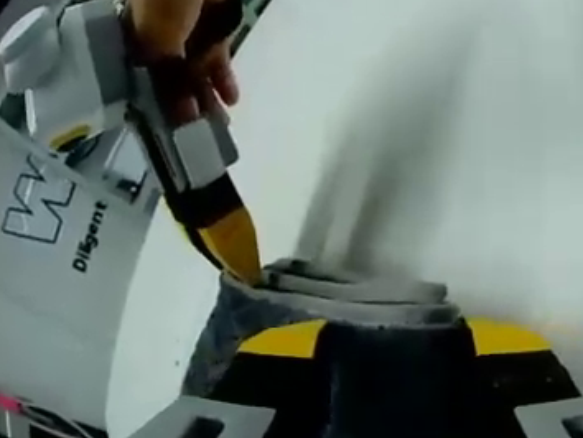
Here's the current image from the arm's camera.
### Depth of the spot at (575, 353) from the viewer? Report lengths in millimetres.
Close to 99mm.

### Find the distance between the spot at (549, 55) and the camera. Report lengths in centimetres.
About 15.0cm.

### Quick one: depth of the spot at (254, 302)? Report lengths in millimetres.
Roughly 204mm.

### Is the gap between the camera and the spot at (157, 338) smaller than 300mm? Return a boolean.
false

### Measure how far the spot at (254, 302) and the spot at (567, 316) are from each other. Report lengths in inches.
It comes to 6.4in.

